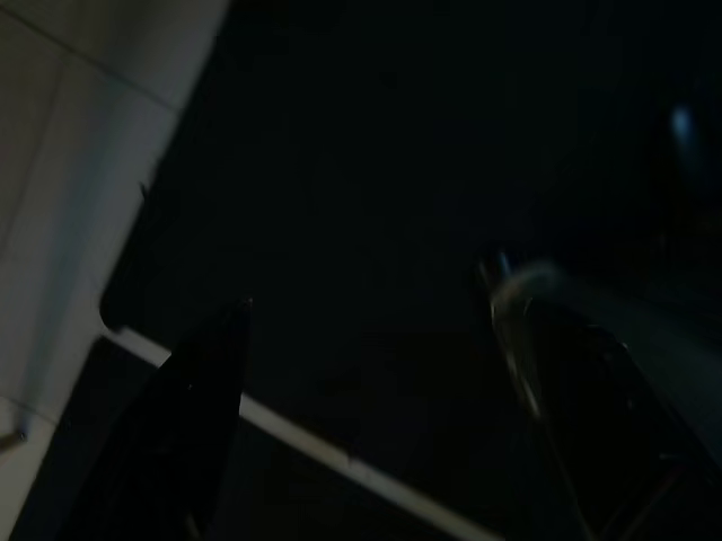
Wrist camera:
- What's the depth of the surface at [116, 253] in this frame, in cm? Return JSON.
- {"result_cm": 60.8}
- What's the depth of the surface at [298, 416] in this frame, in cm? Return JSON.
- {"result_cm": 62.5}
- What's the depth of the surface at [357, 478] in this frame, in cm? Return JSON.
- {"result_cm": 64.3}
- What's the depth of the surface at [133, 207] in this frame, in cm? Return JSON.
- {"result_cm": 59.0}
